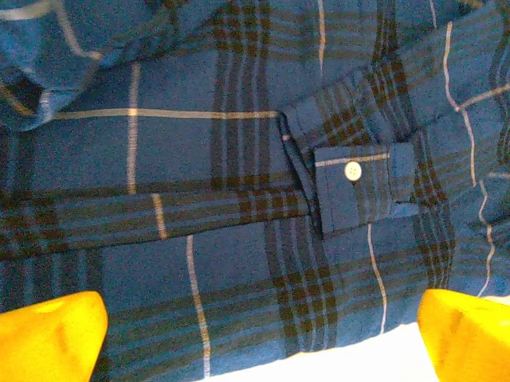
How should I move — left/right, up/down — so the gripper aims at the shirt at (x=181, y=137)?
A: left 4 cm, down 2 cm B: left 4 cm, up 2 cm C: right 4 cm, up 2 cm D: right 4 cm, down 2 cm
Answer: B: left 4 cm, up 2 cm
Quick check: fingertips to the shirt, along the approach axis, how far?
A: 17 cm B: 10 cm
Answer: B: 10 cm
